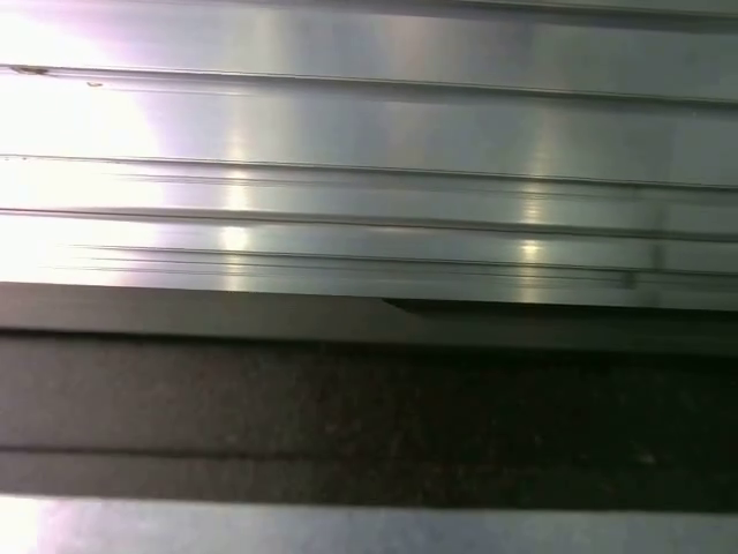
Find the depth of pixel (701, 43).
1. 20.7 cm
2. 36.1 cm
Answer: 1
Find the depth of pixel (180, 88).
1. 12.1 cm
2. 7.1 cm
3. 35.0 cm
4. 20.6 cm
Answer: 4
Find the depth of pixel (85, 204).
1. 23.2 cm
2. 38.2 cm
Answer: 1
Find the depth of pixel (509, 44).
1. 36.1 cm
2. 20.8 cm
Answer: 2
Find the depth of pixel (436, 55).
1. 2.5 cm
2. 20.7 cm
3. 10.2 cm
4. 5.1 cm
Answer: 2
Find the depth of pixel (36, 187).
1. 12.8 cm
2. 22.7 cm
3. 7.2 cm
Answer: 2
